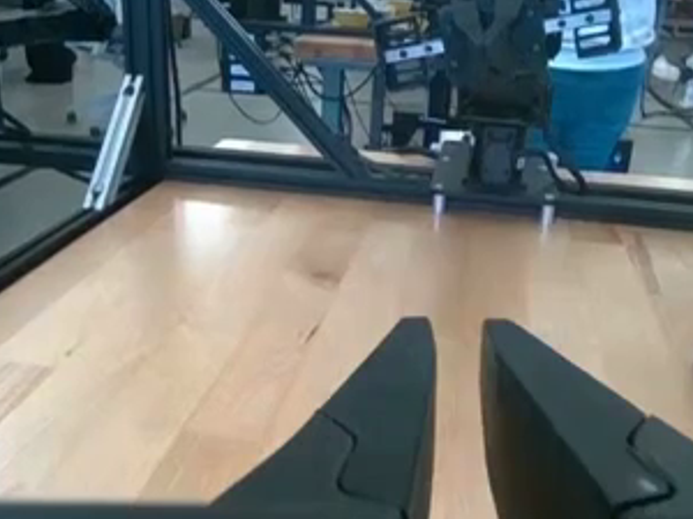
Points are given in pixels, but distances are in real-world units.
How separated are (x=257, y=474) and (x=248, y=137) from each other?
83.6cm

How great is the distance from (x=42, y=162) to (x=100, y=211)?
0.191 metres

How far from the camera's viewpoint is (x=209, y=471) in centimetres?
35.4

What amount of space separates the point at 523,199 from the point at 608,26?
208mm

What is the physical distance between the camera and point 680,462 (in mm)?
64

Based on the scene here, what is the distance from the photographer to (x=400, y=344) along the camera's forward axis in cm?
9.4

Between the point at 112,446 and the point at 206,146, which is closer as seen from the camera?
the point at 112,446

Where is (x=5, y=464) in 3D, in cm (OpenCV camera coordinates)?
(-15.9, 9.6, 35.7)

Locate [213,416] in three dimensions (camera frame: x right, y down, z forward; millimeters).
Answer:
(-69, 82, 396)

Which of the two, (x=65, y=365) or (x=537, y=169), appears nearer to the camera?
(x=65, y=365)

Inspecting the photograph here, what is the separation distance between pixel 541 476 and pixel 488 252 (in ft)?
1.832

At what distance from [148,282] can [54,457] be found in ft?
0.686

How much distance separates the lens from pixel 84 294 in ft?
1.750

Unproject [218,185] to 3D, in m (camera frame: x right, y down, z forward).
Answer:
(-0.134, -0.078, 0.789)

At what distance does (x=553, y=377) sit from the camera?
0.083m

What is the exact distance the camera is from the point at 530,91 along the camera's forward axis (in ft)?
2.239

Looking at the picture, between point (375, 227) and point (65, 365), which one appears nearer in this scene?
point (65, 365)

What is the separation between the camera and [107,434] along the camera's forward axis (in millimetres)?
380

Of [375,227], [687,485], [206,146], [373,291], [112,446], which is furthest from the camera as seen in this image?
[206,146]

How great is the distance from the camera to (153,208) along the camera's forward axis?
712 millimetres

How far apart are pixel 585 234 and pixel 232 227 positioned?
0.319 meters

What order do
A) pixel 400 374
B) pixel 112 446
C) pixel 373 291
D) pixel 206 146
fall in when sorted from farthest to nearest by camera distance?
pixel 206 146
pixel 373 291
pixel 112 446
pixel 400 374

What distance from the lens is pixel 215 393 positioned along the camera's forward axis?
1.371 ft
